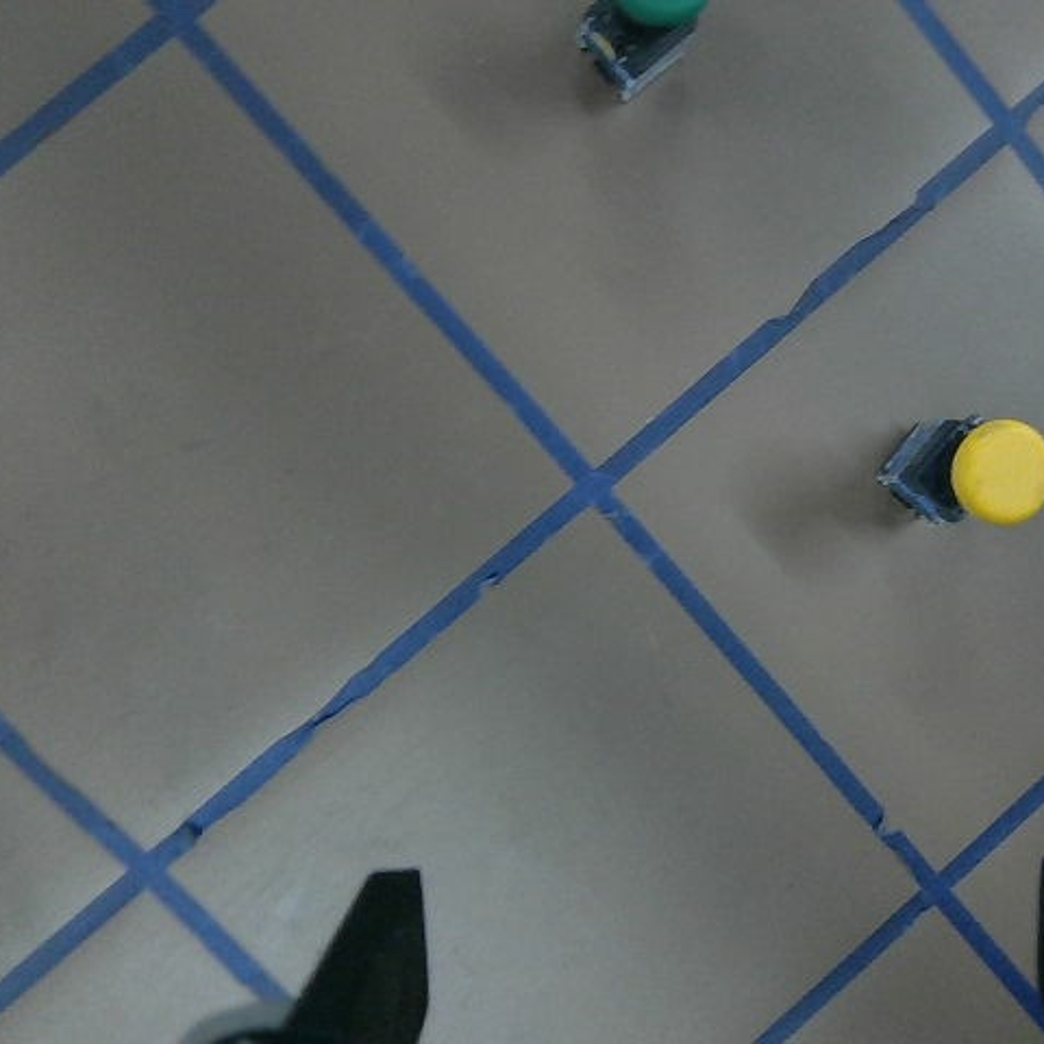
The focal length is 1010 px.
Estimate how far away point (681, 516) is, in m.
0.428
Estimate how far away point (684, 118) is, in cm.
41.5
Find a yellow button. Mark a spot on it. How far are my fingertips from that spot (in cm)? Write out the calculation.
Where the fingertips would meet: at (724, 886), depth ~ 16.0 cm
Yellow button: at (1005, 466), depth ~ 36.2 cm
Ahead = object depth - fingertip depth = 36.2 - 16.0 = 20.2 cm
Right of the fingertips ~ 11.5 cm
Down from the fingertips ~ -7.8 cm
Distance = sqrt(ahead**2 + right**2 + down**2) = sqrt(20.2**2 + 11.5**2 + (-7.8)**2) = 24.5 cm
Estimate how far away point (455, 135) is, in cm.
40.2
